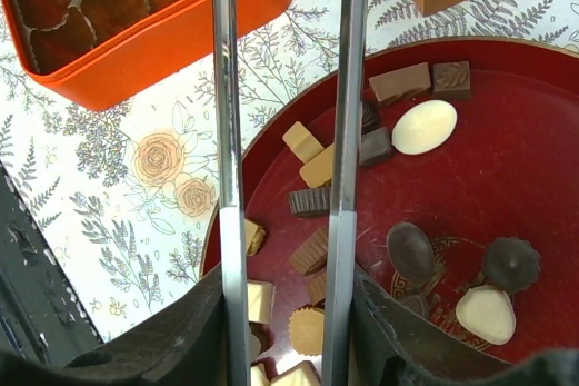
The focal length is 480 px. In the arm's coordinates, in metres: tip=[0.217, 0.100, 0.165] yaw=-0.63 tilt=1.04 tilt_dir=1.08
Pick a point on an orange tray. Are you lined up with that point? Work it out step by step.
Orange tray: at (163, 41)
Spot straight below the gripper: (288, 272)
Error right in the picture ≈ -0.115 m
Error up in the picture ≈ 0.155 m
Picture right, in the arm's axes = (cos(yaw), sin(yaw)) = (cos(-0.63), sin(-0.63)) = (0.808, -0.589)
Picture up, in the arm's axes = (-sin(yaw), cos(yaw)) = (0.589, 0.808)
Move = error right × picture right + error up × picture up = -0.115 × (0.808, -0.589) + 0.155 × (0.589, 0.808) = (-0.002, 0.193) m
New position = tip + move = (0.217, 0.100) + (-0.002, 0.193) = (0.215, 0.293) m
Distance to move = √((-0.002)² + 0.193²) = 0.193 m
Lined up (within 0.02 m)? 0.193 ≥ 0.02, so no
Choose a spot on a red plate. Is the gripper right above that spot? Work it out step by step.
Red plate: at (576, 168)
Spot straight below the gripper: (288, 272)
Error right in the picture ≈ 0.133 m
Error up in the picture ≈ 0.064 m
Picture right, in the arm's axes = (cos(yaw), sin(yaw)) = (cos(-0.63), sin(-0.63)) = (0.808, -0.589)
Picture up, in the arm's axes = (-sin(yaw), cos(yaw)) = (0.589, 0.808)
Move = error right × picture right + error up × picture up = 0.133 × (0.808, -0.589) + 0.064 × (0.589, 0.808) = (0.145, -0.027) m
New position = tip + move = (0.217, 0.100) + (0.145, -0.027) = (0.362, 0.073) m
Distance to move = √(0.145² + (-0.027)²) = 0.147 m
Lined up (within 0.02 m)? 0.147 ≥ 0.02, so no
